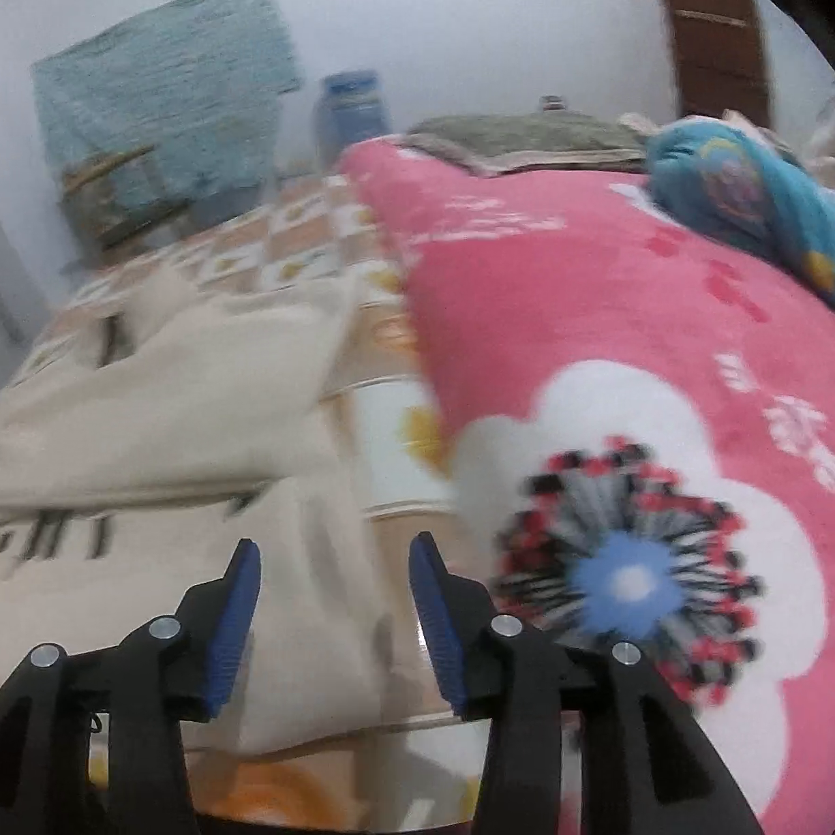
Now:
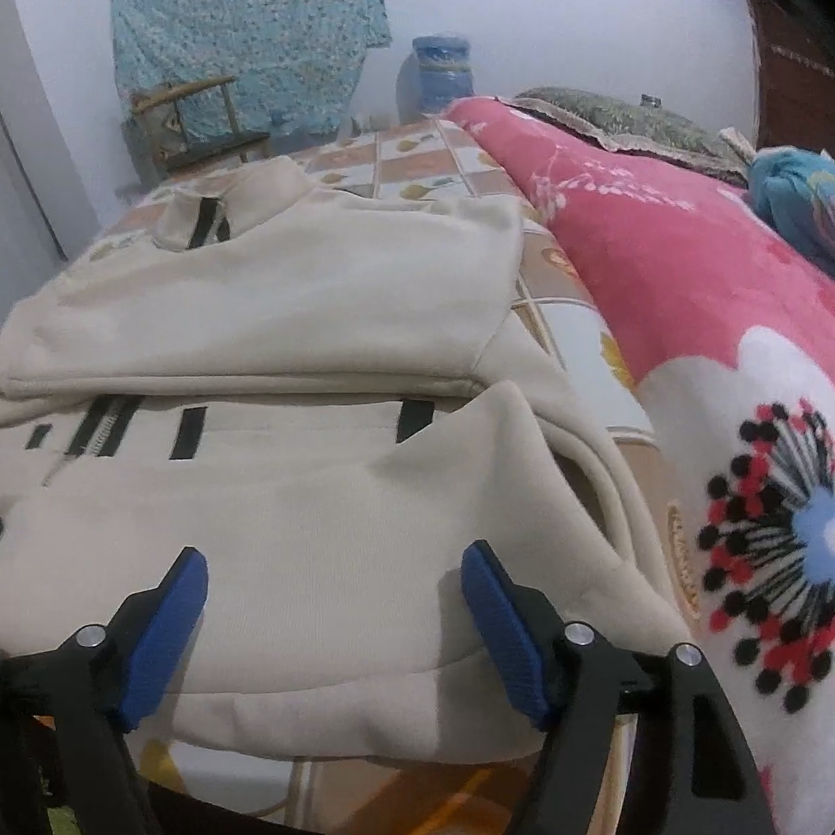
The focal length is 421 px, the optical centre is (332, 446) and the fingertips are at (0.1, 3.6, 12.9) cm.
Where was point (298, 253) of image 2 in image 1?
[171, 369]
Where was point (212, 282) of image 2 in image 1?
[112, 400]
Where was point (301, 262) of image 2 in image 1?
[172, 378]
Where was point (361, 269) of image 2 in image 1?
[212, 382]
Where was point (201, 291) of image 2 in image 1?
[104, 409]
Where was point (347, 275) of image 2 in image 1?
[202, 388]
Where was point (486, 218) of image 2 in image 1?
[324, 305]
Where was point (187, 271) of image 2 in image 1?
[95, 390]
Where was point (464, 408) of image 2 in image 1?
[256, 506]
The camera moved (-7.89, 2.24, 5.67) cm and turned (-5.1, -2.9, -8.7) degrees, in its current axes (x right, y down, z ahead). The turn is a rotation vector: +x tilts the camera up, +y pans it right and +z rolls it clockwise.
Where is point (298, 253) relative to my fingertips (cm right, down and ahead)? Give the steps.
Same point in image 1: (171, 369)
Lens distortion: too large to triangulate
Estimated depth: about 26.7 cm
Right of the camera: about -2.3 cm
Down from the camera: about -13.2 cm
Offset = (right, down, depth) - fingertips = (-2.3, -13.2, 26.7) - (0.1, 3.6, 12.9) = (-2.4, -16.8, 13.8) cm
Would closing now pinch that exact spot? no
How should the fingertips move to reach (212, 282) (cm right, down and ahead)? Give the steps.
Same point in image 1: (112, 400)
Lens distortion: too large to triangulate
Estimated depth: about 27.9 cm
Right of the camera: about -8.7 cm
Down from the camera: about -11.8 cm
Offset = (right, down, depth) - fingertips = (-8.7, -11.8, 27.9) - (0.1, 3.6, 12.9) = (-8.8, -15.4, 15.0) cm
Would closing now pinch that exact spot? no
